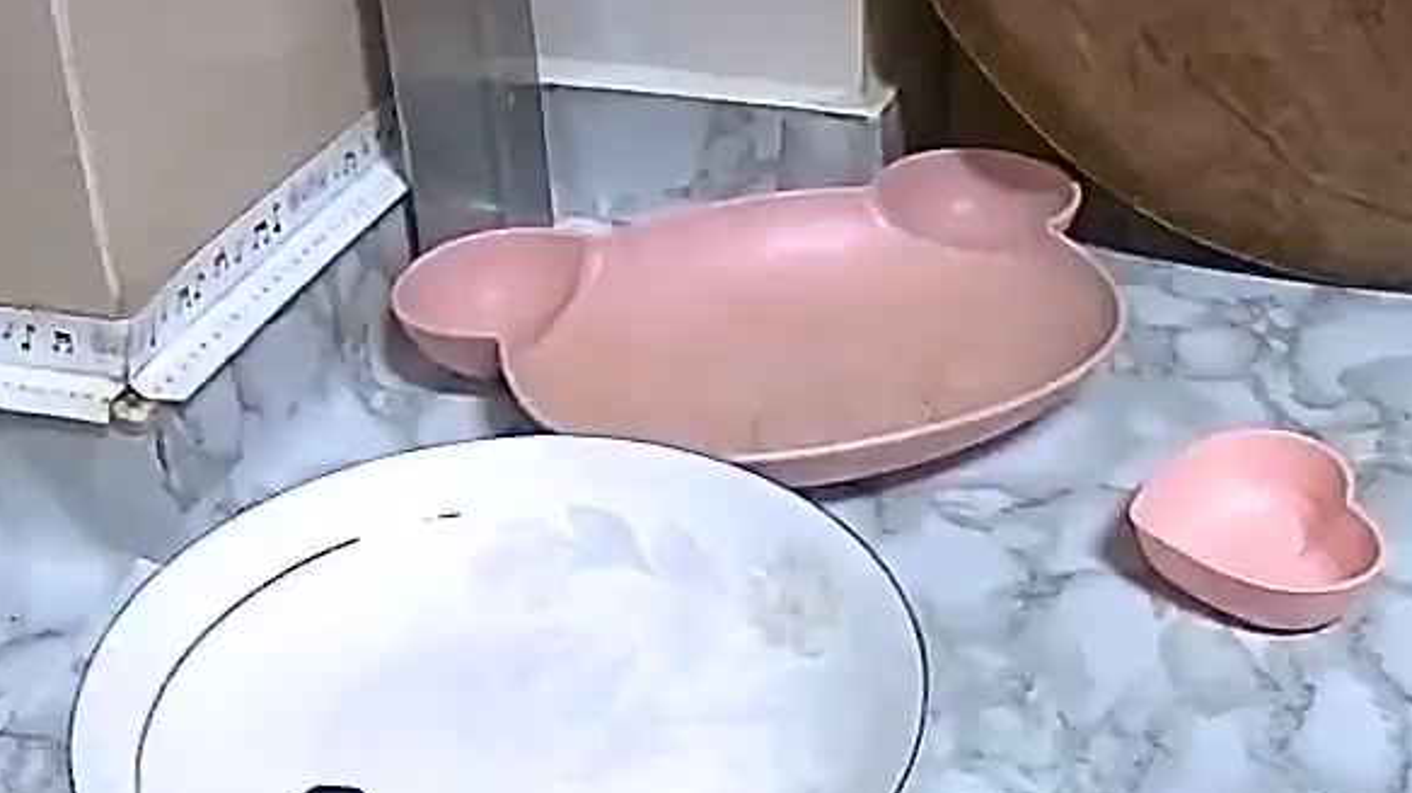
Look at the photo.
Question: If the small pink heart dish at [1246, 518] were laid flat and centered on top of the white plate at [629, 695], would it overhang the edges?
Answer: no

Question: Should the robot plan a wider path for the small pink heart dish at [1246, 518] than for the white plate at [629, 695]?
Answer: no

